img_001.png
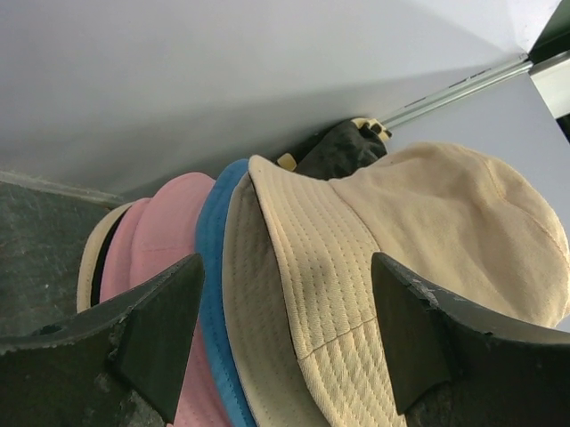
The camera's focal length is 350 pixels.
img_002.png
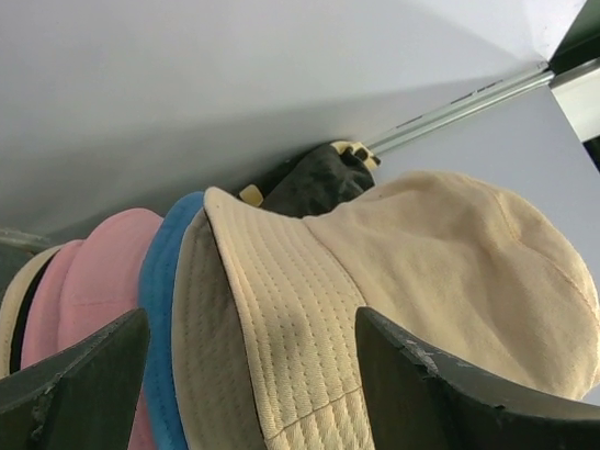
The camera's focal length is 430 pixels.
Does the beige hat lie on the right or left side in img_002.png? left
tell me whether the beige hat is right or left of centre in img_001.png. left
